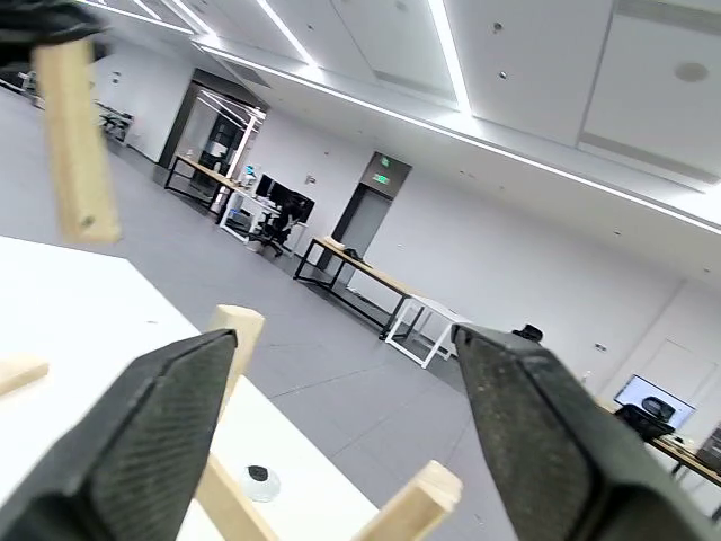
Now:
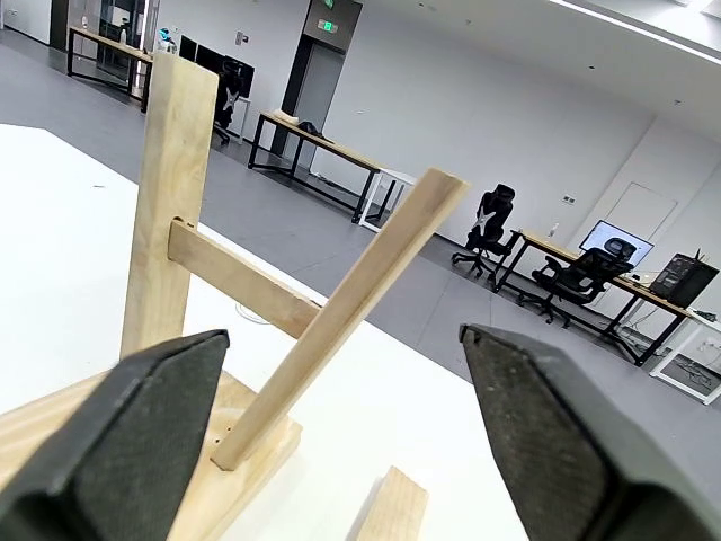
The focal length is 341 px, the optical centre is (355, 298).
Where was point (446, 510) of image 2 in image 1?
out of view
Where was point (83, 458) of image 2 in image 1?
on the gripper
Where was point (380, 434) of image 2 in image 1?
out of view
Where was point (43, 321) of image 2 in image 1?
hidden
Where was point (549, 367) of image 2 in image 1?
on the gripper
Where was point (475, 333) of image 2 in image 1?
on the gripper
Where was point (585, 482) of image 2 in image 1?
on the gripper
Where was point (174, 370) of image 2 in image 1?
on the gripper
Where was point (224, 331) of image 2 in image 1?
on the gripper
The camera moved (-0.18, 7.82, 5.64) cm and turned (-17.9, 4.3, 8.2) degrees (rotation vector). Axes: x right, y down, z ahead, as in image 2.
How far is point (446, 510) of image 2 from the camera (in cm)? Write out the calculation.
Match in image 1: out of view, so can't triangulate
Depth: about 26.6 cm
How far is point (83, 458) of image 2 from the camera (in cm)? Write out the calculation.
Match in image 1: it moves with the camera, so can't triangulate
Depth: about 5.0 cm
